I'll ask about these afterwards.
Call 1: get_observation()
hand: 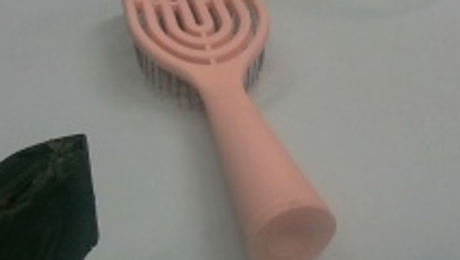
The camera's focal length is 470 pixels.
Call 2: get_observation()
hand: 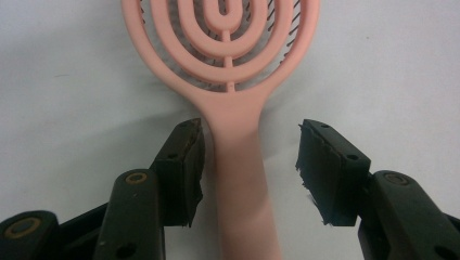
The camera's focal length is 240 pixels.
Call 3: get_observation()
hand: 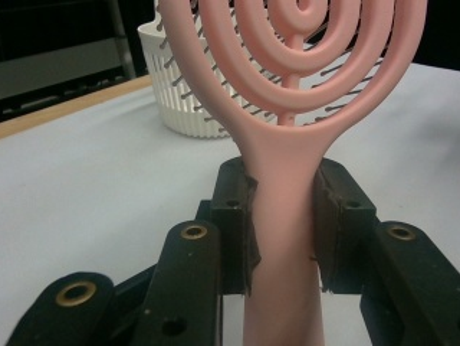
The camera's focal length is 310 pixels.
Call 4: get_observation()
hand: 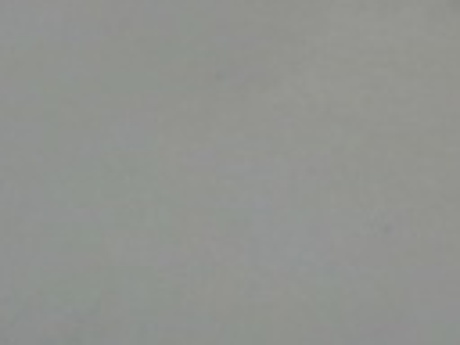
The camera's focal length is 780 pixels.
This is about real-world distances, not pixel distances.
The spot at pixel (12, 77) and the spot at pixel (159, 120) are five centimetres apart.
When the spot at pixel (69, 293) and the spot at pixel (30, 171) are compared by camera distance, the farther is the spot at pixel (30, 171).
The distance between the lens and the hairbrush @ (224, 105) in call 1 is twenty-one centimetres.
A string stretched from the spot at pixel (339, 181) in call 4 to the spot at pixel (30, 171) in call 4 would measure nine centimetres.
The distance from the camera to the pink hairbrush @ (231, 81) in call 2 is ten centimetres.
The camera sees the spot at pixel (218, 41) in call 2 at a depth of nine centimetres.
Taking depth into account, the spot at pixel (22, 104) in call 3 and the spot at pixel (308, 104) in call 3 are one hundred eighty-seven centimetres apart.
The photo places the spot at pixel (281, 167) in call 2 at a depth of thirteen centimetres.
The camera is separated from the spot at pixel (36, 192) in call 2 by eleven centimetres.
